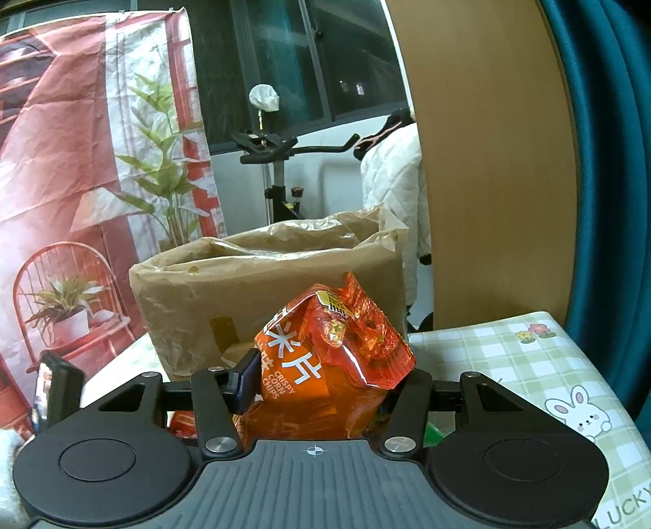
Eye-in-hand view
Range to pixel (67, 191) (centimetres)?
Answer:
70.6 cm
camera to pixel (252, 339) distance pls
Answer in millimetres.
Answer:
280 mm
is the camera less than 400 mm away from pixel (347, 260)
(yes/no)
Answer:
yes
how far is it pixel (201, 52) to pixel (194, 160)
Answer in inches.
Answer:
37.6 in
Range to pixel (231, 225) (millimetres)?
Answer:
1590 mm
